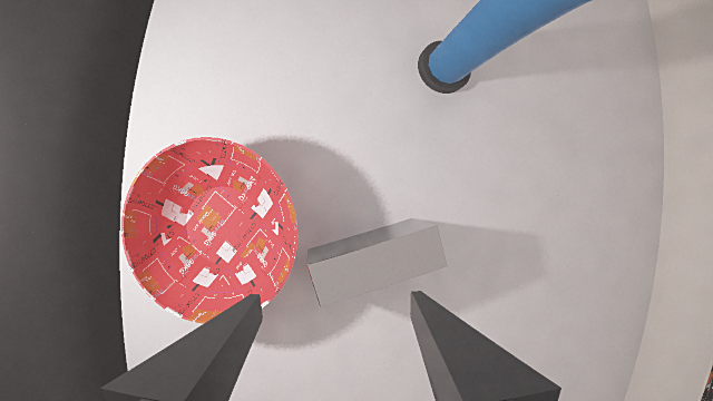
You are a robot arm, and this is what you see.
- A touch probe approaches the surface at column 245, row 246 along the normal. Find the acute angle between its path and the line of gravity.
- 1°
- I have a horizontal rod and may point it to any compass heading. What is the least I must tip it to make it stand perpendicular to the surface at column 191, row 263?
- 41°
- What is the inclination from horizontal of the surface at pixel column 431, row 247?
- 0°
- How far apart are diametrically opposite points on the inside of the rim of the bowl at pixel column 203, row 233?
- 23.5 cm
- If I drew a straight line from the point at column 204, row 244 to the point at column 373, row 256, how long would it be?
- 27.1 cm
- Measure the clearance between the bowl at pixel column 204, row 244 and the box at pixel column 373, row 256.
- 1.6 cm
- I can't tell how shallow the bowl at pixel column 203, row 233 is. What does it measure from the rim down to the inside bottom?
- 10.4 cm
